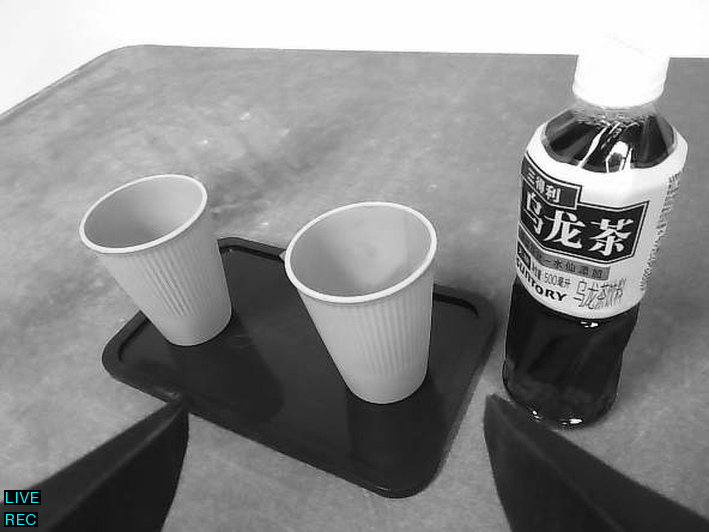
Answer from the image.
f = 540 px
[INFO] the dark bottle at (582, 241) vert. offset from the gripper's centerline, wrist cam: up by 0.9 cm
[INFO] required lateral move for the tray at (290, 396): left
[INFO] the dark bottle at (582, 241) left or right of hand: right
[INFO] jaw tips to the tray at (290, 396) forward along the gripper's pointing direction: 20.6 cm
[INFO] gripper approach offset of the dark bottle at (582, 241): 10.8 cm
